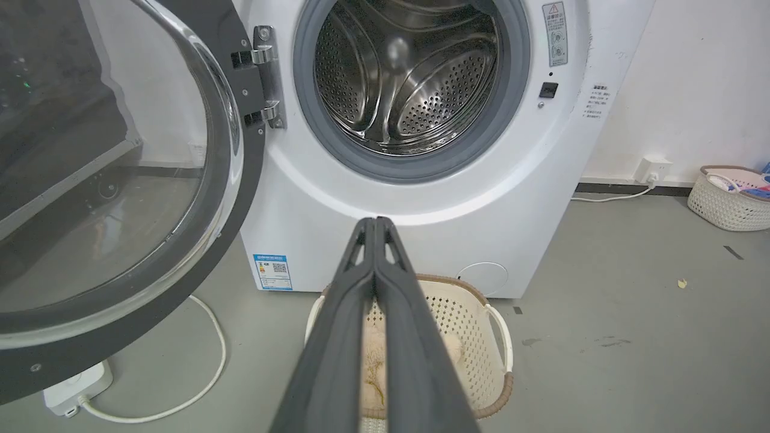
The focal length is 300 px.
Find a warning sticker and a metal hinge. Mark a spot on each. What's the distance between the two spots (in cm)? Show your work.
Warning sticker: pixel (271, 263), depth ≈ 61.8 cm
Metal hinge: pixel (266, 49), depth ≈ 40.0 cm
Difference in the image plane ≈ 34.3 cm
Depth difference = 61.8 - 40.0 = 21.8 cm
Straight-line distance = sqrt(difference in the image plane^2 + depth difference^2) = sqrt(34.3^2 + 21.8^2) = 40.6 cm
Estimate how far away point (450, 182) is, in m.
0.523
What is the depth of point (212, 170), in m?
0.354
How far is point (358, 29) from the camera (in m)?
0.683
